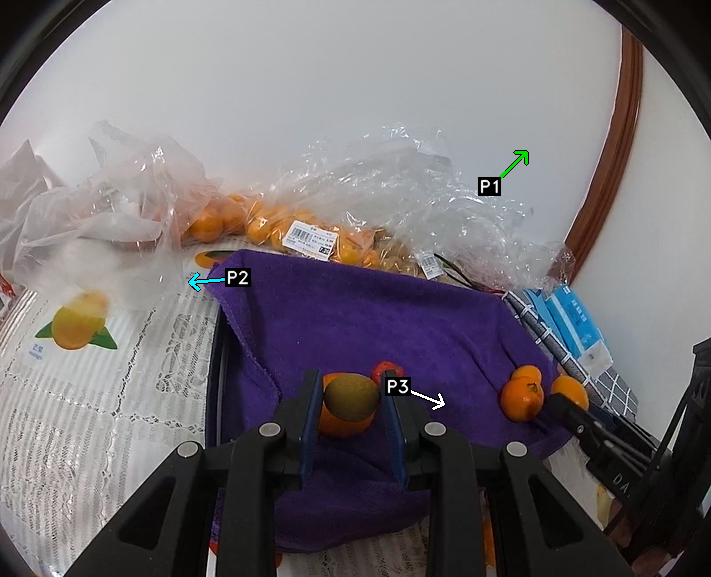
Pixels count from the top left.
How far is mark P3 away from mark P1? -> Approximately 494 millimeters.
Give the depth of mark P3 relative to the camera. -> Approximately 202 millimeters.
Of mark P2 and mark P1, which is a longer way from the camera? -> Mark P1.
